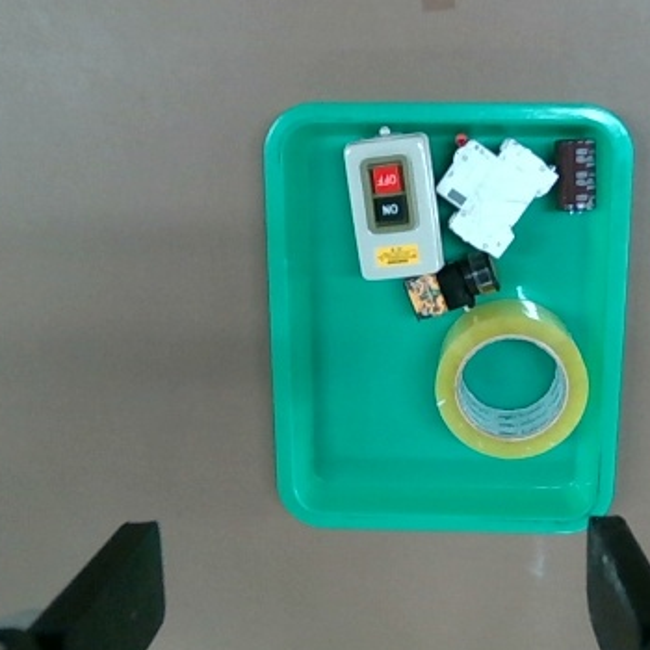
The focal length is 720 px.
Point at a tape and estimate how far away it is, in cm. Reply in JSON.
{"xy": [515, 433], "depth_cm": 53.7}
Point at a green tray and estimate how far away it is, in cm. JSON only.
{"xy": [370, 457], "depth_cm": 59.0}
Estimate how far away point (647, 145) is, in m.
0.531
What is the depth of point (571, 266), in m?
0.551
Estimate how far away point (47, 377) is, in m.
0.589
